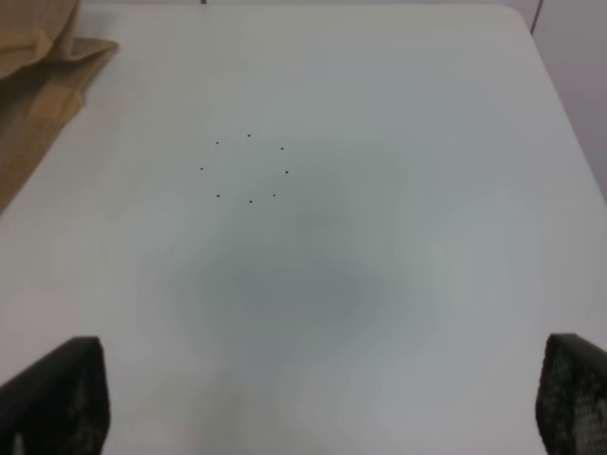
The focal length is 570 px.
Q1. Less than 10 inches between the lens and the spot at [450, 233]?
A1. no

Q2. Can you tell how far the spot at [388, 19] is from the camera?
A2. 26.6 inches

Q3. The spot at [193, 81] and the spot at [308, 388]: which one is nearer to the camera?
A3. the spot at [308, 388]

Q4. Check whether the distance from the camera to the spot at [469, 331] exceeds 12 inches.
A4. yes

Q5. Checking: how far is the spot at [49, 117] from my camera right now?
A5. 22.0 inches

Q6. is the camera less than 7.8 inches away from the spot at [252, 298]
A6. no

